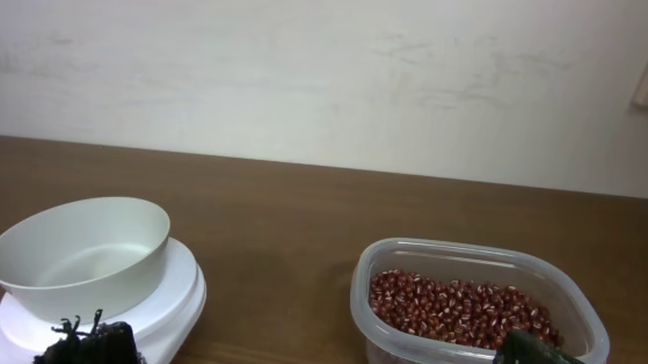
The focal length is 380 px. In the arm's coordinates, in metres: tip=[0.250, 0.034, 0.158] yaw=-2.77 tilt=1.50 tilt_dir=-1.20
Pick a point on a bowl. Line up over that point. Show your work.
Bowl: at (75, 261)
Spot straight below the gripper: below the image
Gap right in the image ≈ -0.208 m
Gap up in the image ≈ 0.191 m
Image right, in the arm's axes = (cos(yaw), sin(yaw)) = (cos(-2.77), sin(-2.77)) = (-0.932, -0.363)
Image up, in the arm's axes = (-sin(yaw), cos(yaw)) = (0.363, -0.932)
Move = gap right × image right + gap up × image up = -0.208 × (-0.932, -0.363) + 0.191 × (0.363, -0.932) = (0.263, -0.103) m
Goal = tip + move = (0.250, 0.034) + (0.263, -0.103) = (0.513, -0.069) m
Length of the move = √(0.263² + (-0.103)²) = 0.282 m
Already lined up (within 0.02 m)? 0.282 ≥ 0.02, so no
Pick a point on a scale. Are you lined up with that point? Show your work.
Scale: at (12, 336)
Spot straight below the gripper: below the image
Gap right in the image ≈ -0.214 m
Gap up in the image ≈ 0.118 m
Image right, in the arm's axes = (cos(yaw), sin(yaw)) = (cos(-2.77), sin(-2.77)) = (-0.932, -0.363)
Image up, in the arm's axes = (-sin(yaw), cos(yaw)) = (0.363, -0.932)
Move = gap right × image right + gap up × image up = -0.214 × (-0.932, -0.363) + 0.118 × (0.363, -0.932) = (0.242, -0.032) m
Goal = tip + move = (0.250, 0.034) + (0.242, -0.032) = (0.492, 0.002) m
Length of the move = √(0.242² + (-0.032)²) = 0.244 m
Lined up (within 0.02 m)? 0.244 ≥ 0.02, so no
